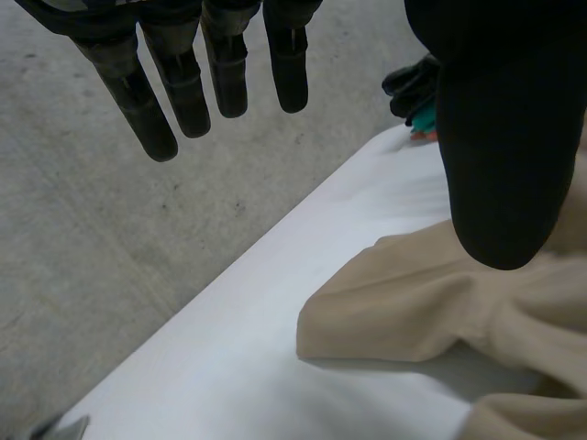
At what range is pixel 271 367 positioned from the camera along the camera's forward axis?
1.073 ft

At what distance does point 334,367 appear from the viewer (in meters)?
0.28

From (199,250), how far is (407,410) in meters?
0.47

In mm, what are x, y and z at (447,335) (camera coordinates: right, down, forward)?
(95, 70, 223)

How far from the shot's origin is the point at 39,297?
487 mm

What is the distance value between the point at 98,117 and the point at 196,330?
352 millimetres

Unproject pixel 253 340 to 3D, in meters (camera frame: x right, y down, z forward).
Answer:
(-0.043, 0.125, 0.382)

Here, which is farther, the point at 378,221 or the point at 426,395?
the point at 378,221

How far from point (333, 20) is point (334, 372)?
829mm

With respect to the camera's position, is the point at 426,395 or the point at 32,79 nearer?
the point at 426,395

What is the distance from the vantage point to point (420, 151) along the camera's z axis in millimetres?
603

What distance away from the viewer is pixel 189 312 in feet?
1.85

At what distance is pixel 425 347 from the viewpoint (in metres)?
0.23

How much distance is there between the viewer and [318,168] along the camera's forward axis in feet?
2.61

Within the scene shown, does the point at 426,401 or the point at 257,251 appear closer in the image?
the point at 426,401

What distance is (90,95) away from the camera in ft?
1.77

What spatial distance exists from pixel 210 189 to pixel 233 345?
0.33 m
